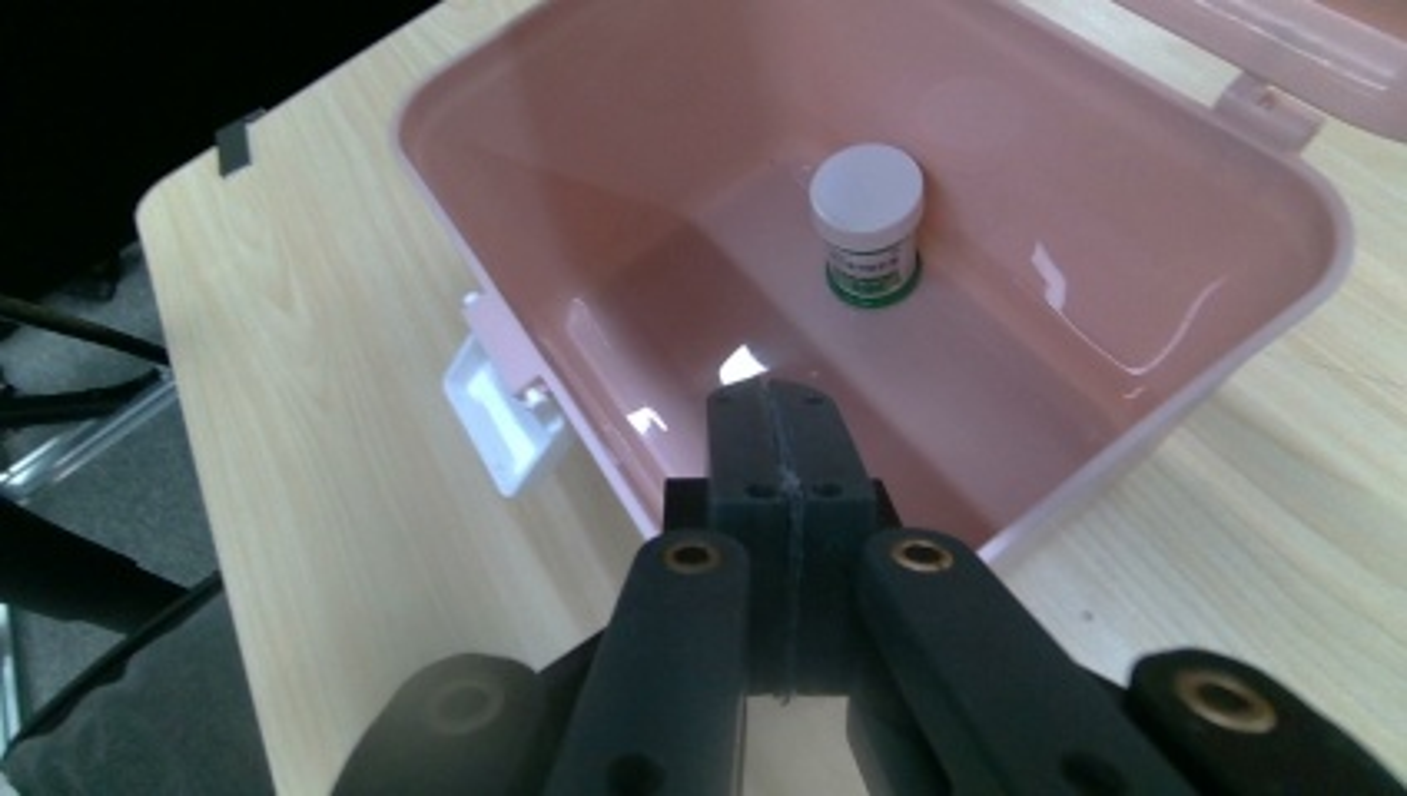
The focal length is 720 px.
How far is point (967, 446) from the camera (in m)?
0.265
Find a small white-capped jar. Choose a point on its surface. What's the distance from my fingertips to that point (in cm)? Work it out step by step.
Where the fingertips would meet: at (759, 439), depth ≈ 11.2 cm
Small white-capped jar: at (867, 184), depth ≈ 25.6 cm
Ahead = object depth - fingertip depth = 25.6 - 11.2 = 14.4 cm
Right of the fingertips ≈ 5.0 cm
Down from the fingertips ≈ -8.2 cm
Total distance = √(ahead² + right² + down²) = √(14.4² + 5.0² + (-8.2)²) = 17.3 cm
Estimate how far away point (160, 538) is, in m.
1.169
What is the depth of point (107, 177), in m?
1.202
